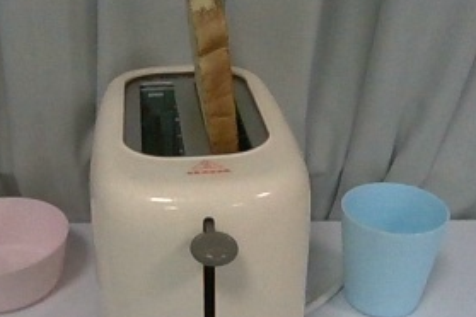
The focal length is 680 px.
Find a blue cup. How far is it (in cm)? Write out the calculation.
Location: (393, 256)
Edges: (343, 250), (437, 250)
Size in pixels = 437 - 343 = 94 px
True size ≈ 6.5 cm
Distance from the camera = focal length * true size / size in pixels = 680 * 6.5 / 94 = 47.0 cm
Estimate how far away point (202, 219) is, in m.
0.362
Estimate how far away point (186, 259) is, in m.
0.369
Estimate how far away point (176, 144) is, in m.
0.435
